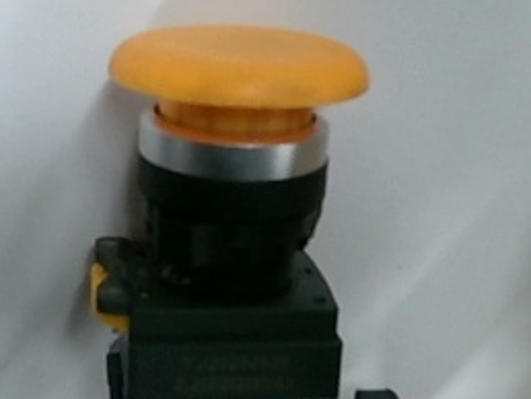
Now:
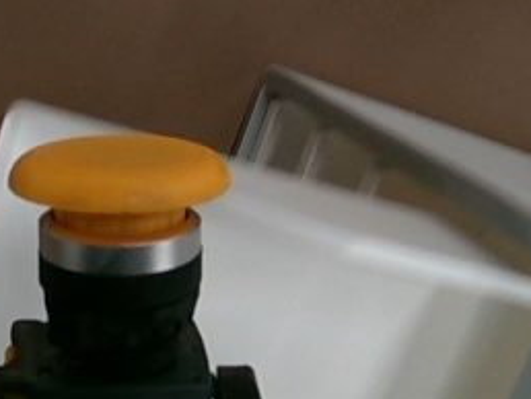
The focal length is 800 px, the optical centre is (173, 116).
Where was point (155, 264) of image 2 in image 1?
moved
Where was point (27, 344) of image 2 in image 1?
on the gripper
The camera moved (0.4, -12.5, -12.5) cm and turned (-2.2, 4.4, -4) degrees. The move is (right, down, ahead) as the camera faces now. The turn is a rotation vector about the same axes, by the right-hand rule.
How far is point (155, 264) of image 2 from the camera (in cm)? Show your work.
Same point in image 1: it moved, so can't triangulate
Depth ≈ 12.3 cm
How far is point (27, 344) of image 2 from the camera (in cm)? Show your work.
Same point in image 1: it moves with the camera, so can't triangulate
Depth ≈ 13.5 cm
